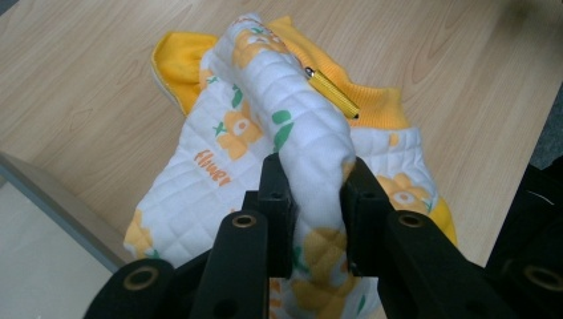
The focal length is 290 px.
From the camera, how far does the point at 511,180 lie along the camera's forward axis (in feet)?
0.90

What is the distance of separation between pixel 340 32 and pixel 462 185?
0.21 m

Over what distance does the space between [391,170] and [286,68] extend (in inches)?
2.70

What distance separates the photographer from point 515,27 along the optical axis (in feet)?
1.07

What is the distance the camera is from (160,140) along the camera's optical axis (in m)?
0.30

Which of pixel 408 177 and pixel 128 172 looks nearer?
pixel 408 177

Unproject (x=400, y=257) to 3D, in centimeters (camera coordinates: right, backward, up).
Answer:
(2.6, -6.3, -2.2)

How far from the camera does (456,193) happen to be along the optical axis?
27.3 cm

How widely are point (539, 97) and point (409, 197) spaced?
0.983 ft

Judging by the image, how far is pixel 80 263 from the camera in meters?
0.26

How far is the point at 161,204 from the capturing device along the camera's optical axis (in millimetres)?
110

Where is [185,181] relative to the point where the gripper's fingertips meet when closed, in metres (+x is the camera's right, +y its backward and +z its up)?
(-0.050, -0.007, -0.002)

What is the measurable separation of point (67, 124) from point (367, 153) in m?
0.32

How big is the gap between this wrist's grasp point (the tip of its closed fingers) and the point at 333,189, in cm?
3.2

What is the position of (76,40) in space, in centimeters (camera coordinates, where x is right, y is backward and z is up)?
(-24.2, -33.7, 14.0)

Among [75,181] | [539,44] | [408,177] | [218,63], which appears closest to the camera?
[408,177]

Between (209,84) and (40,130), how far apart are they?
256 mm

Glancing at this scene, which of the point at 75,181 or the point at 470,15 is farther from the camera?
the point at 470,15

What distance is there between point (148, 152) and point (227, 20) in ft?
0.59

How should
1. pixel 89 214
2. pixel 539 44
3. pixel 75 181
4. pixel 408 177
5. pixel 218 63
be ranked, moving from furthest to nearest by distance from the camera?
1. pixel 539 44
2. pixel 75 181
3. pixel 89 214
4. pixel 218 63
5. pixel 408 177

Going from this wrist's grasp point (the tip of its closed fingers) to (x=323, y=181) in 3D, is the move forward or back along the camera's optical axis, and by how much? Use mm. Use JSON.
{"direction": "back", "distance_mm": 32}

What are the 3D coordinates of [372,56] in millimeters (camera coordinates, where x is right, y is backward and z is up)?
(101, -321, 115)

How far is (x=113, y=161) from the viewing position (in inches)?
11.43

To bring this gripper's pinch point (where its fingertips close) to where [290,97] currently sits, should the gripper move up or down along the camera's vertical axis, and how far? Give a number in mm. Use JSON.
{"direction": "up", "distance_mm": 27}

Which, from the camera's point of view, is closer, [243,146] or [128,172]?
[243,146]

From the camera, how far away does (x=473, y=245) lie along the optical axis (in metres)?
0.26

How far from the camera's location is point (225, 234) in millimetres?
67
